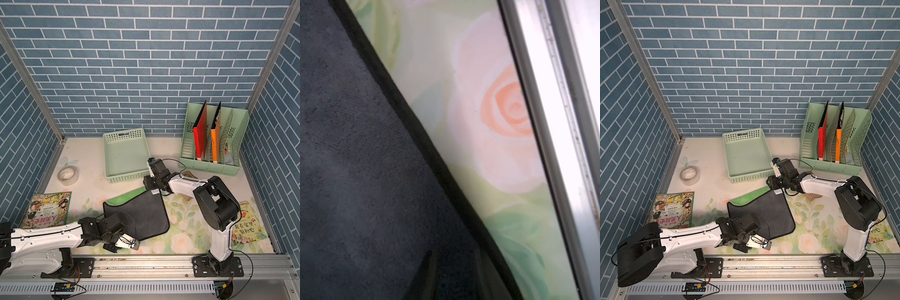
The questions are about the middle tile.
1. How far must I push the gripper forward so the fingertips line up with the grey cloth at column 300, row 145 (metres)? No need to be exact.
0.05 m
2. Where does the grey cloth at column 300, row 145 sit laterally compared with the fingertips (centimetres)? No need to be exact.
left: 11 cm
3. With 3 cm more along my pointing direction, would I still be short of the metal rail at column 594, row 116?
no
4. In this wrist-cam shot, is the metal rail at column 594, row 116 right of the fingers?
yes
